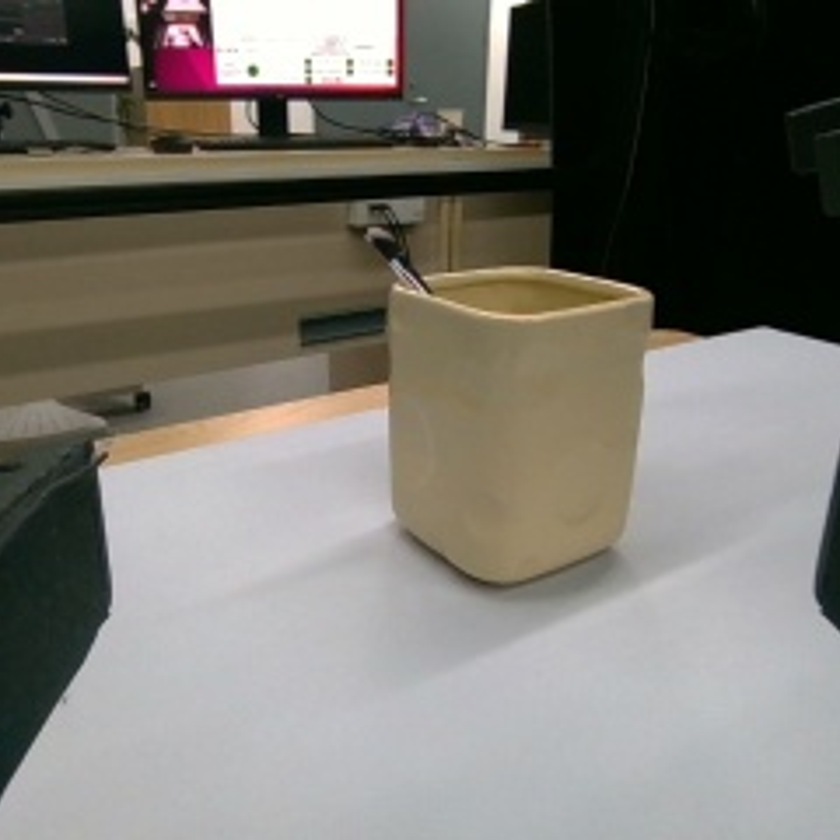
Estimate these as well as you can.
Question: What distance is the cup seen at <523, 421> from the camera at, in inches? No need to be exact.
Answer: Its depth is about 10 inches.

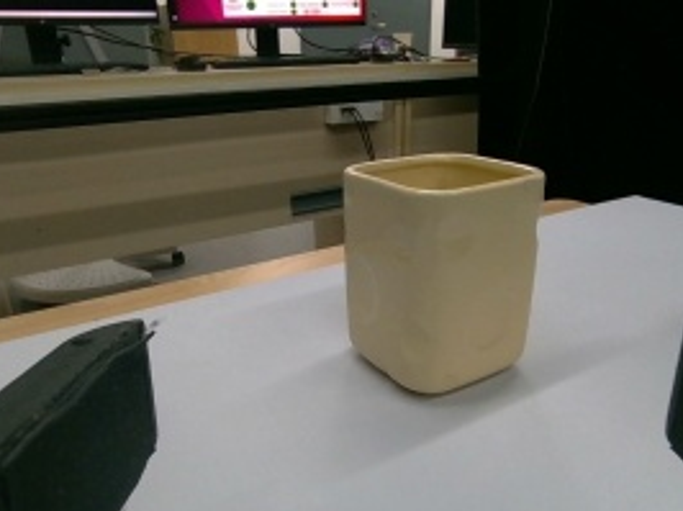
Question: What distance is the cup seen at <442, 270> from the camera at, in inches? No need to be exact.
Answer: Its depth is about 10 inches.

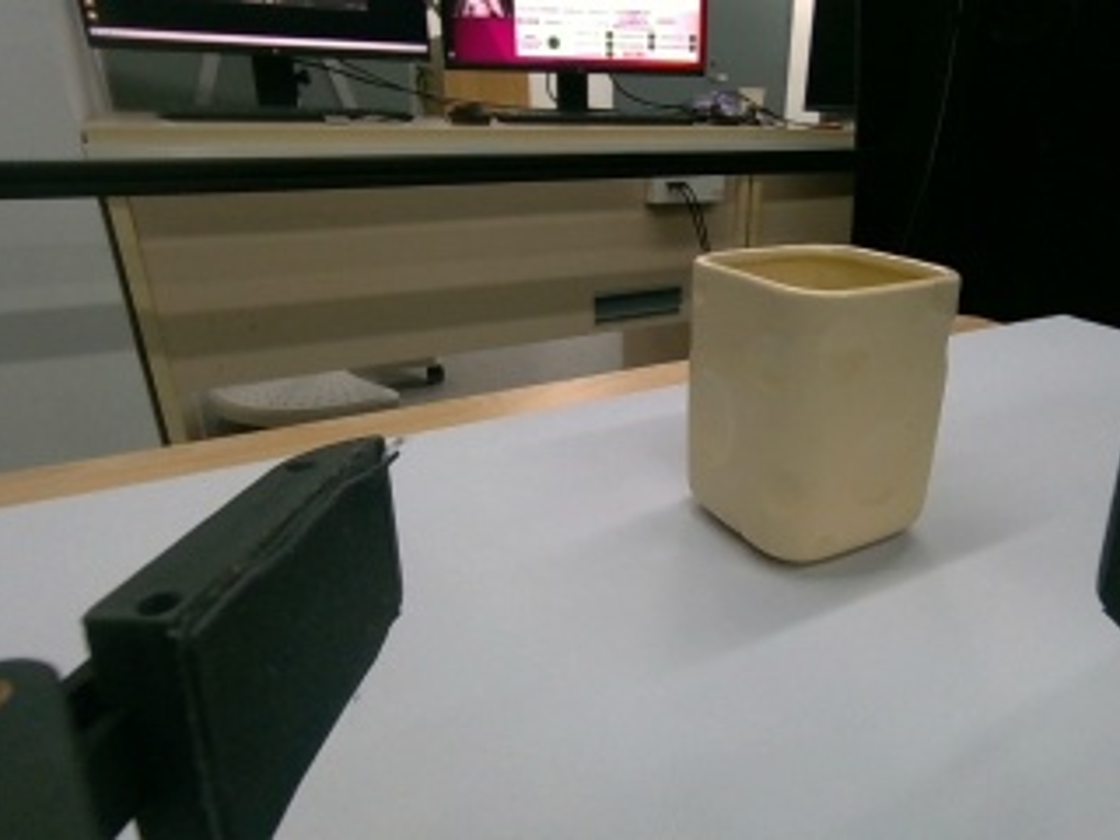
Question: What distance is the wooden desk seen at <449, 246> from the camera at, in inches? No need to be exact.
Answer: Its depth is about 55 inches.

